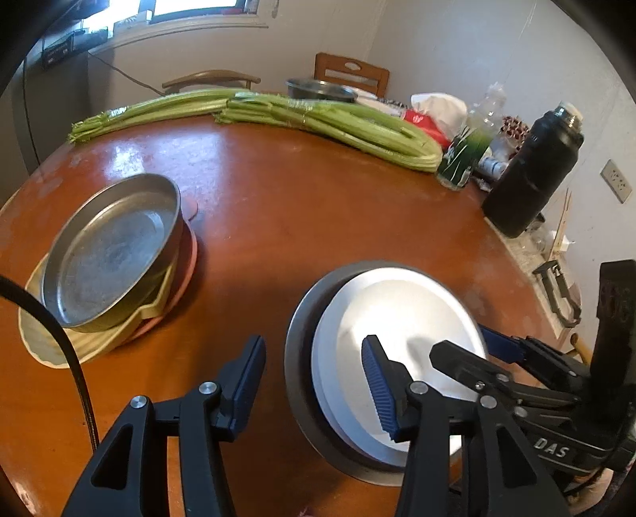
Which of point (x=322, y=440) and point (x=380, y=289) is the camera farther from? Tell me briefly. Answer: Point (x=380, y=289), by depth.
camera to point (x=390, y=302) distance pls
Tell me briefly. Answer: 13.6 cm or so.
Next: point (x=208, y=123) or point (x=395, y=407), which is closer to the camera? Tell me briefly. Answer: Closer: point (x=395, y=407)
Depth-wise, point (x=213, y=320) or point (x=489, y=380): which comes first? Tell me briefly. Answer: Point (x=489, y=380), it seems.
what's the real distance point (x=213, y=320) to point (x=390, y=302)
Tell me briefly. Answer: It's about 11.9 cm.
